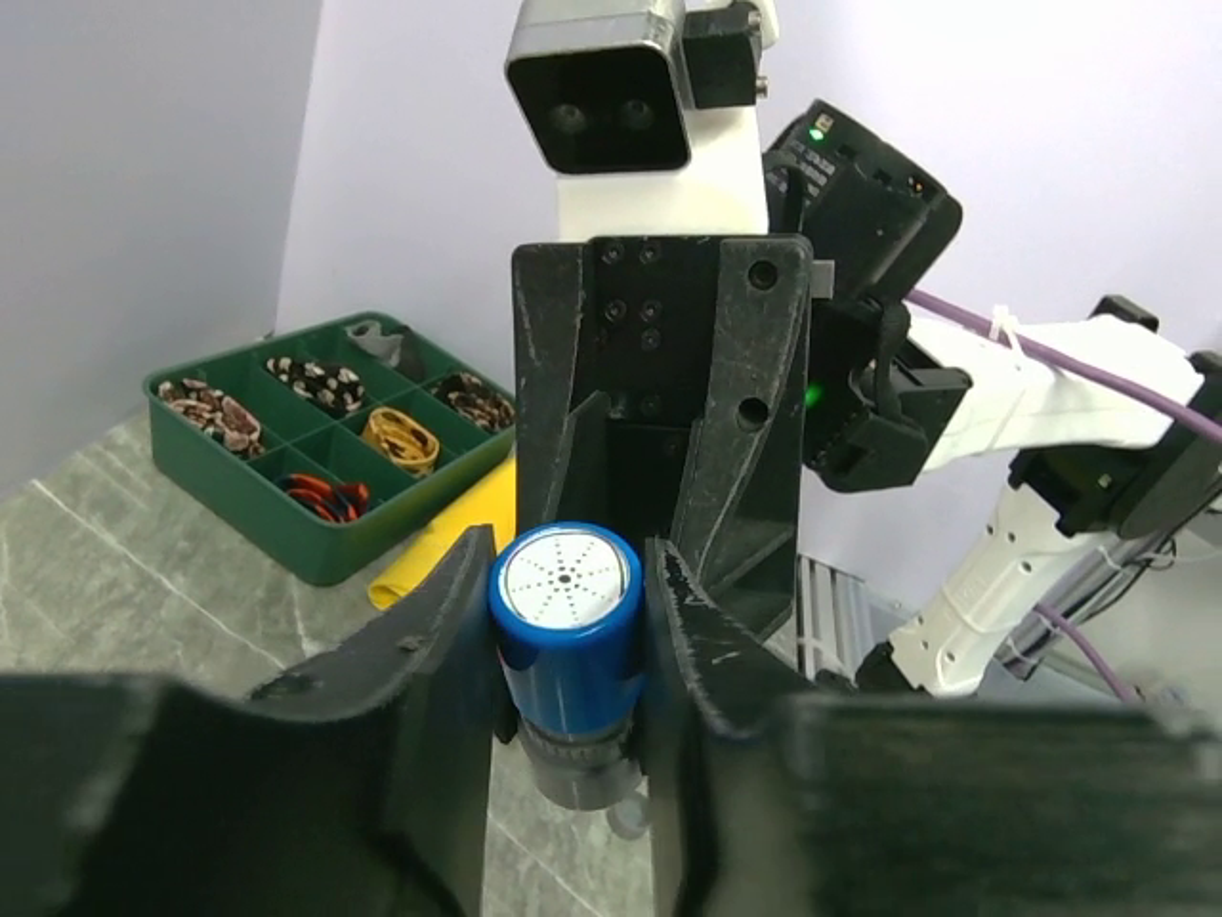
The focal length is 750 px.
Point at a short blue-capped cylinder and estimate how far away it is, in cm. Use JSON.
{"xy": [566, 591], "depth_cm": 12.6}
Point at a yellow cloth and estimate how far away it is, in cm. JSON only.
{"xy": [489, 501], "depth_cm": 73.5}
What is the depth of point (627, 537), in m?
0.22
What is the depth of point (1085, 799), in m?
0.03
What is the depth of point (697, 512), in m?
0.17
